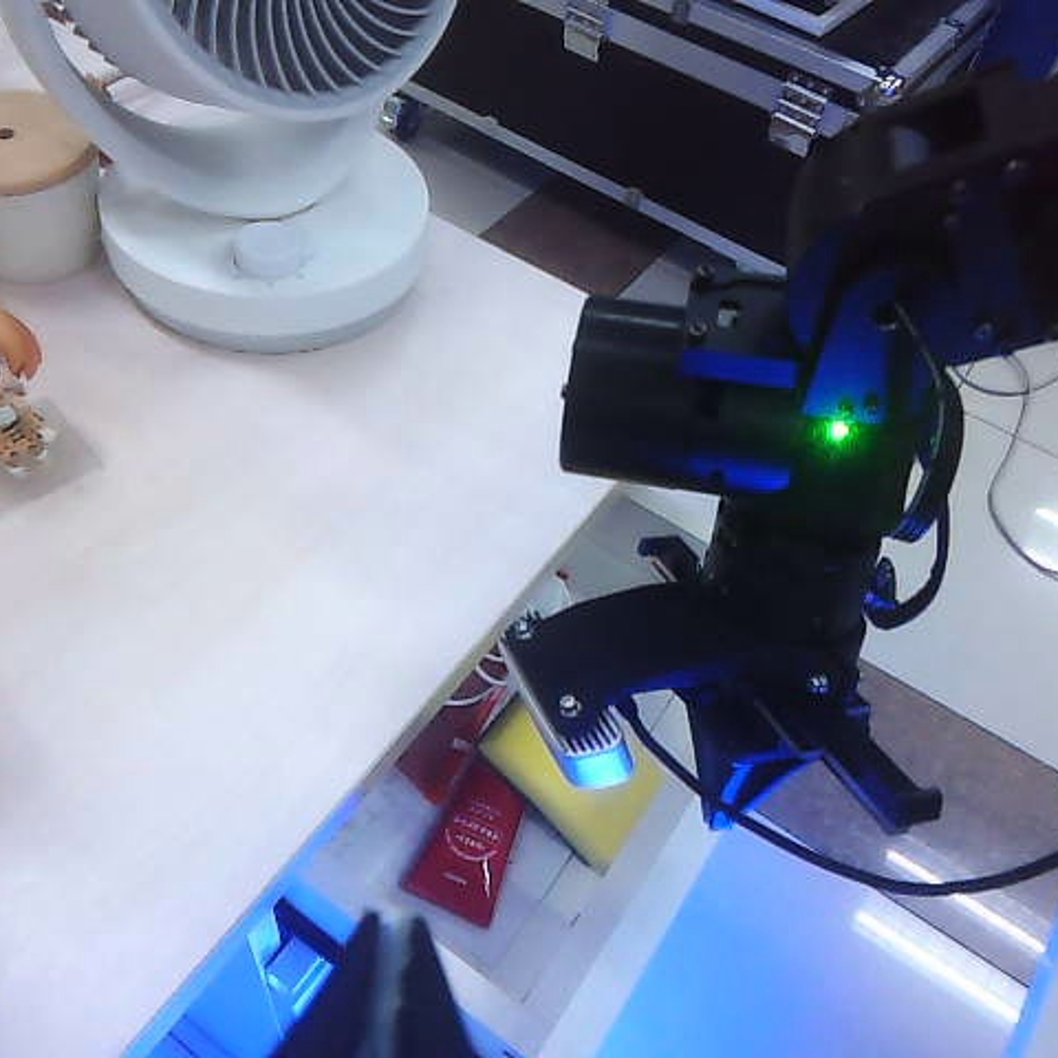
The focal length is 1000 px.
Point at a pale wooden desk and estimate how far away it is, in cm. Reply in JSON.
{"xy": [252, 576], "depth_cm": 52.0}
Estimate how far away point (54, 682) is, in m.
0.472
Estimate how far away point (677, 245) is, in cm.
205.0
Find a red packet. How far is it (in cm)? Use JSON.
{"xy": [468, 847], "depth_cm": 59.1}
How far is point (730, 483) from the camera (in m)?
0.334
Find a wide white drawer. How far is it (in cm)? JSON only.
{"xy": [635, 946], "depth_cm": 44.7}
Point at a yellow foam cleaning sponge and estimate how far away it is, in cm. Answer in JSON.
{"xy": [587, 807], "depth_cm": 59.3}
